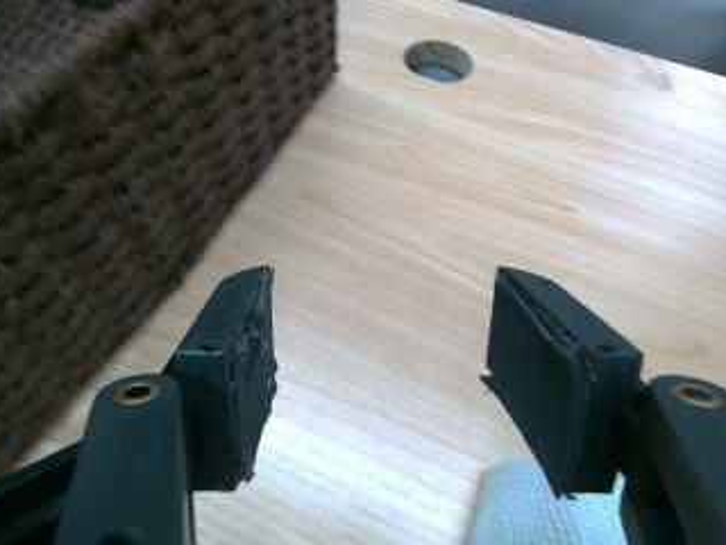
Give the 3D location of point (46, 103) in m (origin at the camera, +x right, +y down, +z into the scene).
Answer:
(-0.099, -0.053, 0.148)

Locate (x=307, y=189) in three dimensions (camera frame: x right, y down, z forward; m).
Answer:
(-0.031, -0.046, 0.276)

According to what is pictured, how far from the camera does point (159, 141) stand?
0.196 m

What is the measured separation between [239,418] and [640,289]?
0.807 feet

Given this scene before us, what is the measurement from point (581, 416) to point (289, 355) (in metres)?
0.164

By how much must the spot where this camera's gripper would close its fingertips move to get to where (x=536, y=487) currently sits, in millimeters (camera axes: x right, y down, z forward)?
(62, 74, 75)

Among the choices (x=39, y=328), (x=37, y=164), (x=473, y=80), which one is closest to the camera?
(x=37, y=164)

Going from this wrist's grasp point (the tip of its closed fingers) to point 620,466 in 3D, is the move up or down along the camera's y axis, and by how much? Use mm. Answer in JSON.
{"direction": "down", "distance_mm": 21}

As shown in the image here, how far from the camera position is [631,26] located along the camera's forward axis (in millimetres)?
1531

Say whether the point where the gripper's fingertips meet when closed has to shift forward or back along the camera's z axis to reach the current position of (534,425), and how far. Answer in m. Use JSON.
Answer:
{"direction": "back", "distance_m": 0.029}

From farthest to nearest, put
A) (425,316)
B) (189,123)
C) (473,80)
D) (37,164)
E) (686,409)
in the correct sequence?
(473,80)
(425,316)
(189,123)
(37,164)
(686,409)

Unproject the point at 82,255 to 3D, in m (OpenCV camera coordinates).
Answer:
(-0.106, -0.006, 0.181)

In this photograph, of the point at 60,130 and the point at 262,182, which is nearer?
the point at 60,130

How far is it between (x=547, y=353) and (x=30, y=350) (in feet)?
0.593

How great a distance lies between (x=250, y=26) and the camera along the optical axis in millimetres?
225

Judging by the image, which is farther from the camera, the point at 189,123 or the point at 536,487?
the point at 189,123

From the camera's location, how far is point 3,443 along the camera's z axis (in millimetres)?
181

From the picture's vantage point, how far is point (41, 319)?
175 mm

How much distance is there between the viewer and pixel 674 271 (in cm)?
26.7

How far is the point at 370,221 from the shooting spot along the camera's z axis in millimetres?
268

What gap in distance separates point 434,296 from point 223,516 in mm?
134

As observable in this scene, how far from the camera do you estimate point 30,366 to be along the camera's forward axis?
178 millimetres

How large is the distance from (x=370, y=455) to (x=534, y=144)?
21.6 cm

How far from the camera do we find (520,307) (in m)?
0.088

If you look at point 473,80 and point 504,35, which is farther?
point 504,35

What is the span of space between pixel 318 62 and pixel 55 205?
7.48 inches

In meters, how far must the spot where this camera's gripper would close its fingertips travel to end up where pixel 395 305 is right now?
0.129
